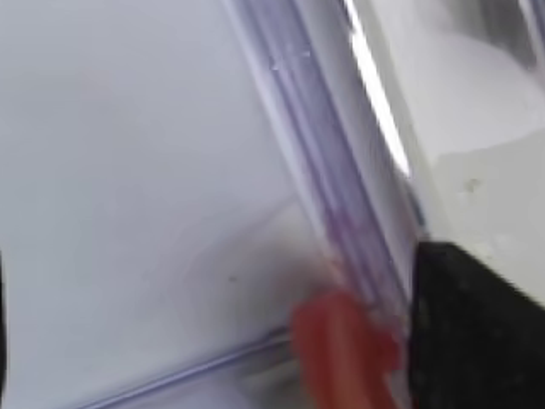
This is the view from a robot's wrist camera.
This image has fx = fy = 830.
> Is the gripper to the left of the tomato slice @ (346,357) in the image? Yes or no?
yes
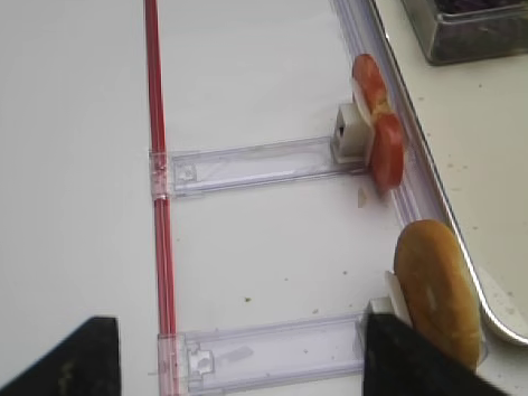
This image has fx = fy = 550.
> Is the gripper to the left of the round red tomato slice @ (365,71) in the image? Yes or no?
yes
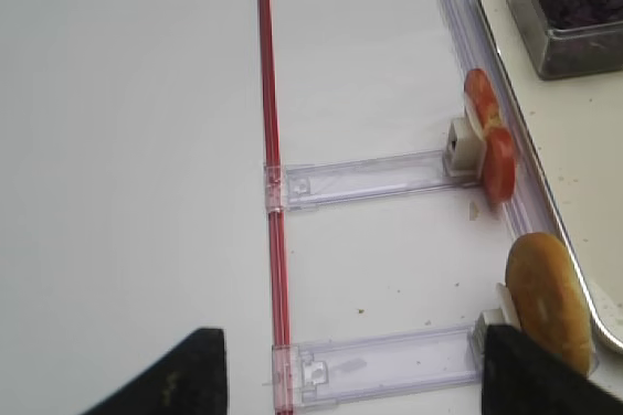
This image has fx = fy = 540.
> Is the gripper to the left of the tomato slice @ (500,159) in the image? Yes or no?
yes
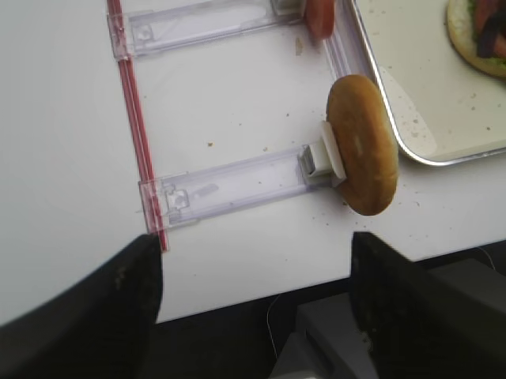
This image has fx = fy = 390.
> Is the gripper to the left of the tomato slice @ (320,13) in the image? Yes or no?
yes
